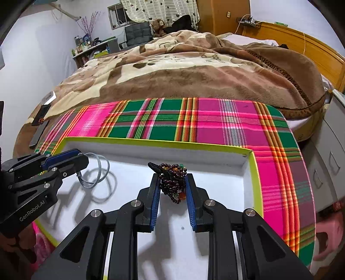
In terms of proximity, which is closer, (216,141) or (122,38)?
(216,141)

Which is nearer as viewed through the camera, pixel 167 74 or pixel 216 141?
pixel 216 141

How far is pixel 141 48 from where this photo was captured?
85.9 centimetres

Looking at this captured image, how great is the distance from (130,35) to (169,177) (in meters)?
2.515

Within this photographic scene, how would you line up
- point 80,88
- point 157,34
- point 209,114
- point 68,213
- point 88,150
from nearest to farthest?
point 68,213, point 88,150, point 209,114, point 80,88, point 157,34

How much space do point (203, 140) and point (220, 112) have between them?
0.070 m

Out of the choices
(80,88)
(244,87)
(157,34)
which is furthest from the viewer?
(157,34)

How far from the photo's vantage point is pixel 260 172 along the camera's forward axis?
0.445 feet

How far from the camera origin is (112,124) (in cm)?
22.6

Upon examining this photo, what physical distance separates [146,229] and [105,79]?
697 mm

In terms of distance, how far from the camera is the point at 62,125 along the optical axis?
265 millimetres

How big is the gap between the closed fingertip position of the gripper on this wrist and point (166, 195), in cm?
1.9

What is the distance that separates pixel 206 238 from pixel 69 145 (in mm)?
246

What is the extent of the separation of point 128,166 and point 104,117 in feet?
0.476

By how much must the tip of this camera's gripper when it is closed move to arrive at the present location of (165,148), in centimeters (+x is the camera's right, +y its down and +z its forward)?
(-0.7, -3.3, 1.5)

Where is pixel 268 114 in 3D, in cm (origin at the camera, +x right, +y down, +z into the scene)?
(18.2, -5.7, 19.7)

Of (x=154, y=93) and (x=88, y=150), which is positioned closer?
(x=88, y=150)

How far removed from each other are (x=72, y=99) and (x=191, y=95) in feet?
1.843

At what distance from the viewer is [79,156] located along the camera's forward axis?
0.422 feet

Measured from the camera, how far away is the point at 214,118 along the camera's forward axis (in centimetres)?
20.3

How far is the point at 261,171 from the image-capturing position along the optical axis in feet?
0.445

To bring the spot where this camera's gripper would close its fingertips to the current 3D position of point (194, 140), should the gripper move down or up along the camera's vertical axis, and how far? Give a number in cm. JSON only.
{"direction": "up", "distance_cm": 4.2}

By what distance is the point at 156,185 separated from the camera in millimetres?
99

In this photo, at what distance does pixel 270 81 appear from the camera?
0.398 metres

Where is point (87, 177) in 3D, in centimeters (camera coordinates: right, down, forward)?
(-12.1, 4.7, 15.8)

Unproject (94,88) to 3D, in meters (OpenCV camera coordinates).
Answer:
(-0.362, -0.267, 0.509)

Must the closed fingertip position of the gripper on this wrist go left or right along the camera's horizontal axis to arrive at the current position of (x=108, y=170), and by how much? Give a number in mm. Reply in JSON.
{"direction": "left", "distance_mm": 83}
